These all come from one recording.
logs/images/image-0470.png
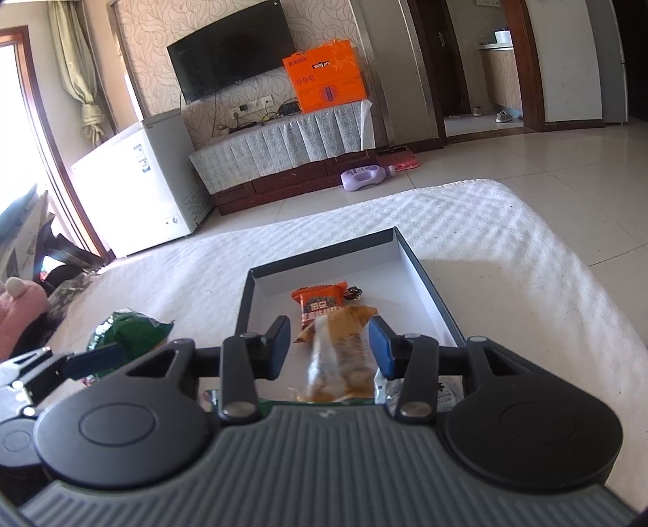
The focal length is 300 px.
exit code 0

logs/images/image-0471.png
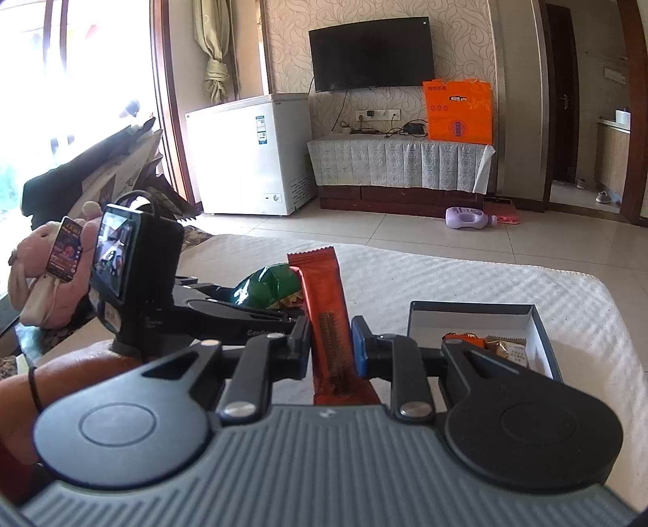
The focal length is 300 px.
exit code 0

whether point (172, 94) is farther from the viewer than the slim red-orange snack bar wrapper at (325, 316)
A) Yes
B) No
A
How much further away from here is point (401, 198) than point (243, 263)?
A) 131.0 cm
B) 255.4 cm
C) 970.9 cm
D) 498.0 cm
A
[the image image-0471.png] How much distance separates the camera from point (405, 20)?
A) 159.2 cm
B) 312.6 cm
A
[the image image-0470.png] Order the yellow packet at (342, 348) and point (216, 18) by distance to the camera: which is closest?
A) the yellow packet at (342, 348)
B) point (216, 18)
A
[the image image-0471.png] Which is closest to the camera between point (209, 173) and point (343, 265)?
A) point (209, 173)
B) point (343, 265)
B
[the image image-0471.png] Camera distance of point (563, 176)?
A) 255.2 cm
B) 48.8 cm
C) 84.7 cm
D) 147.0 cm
A
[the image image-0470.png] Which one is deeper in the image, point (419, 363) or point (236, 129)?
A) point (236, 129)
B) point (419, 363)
A
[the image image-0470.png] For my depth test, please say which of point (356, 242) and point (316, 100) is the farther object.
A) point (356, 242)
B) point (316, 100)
B
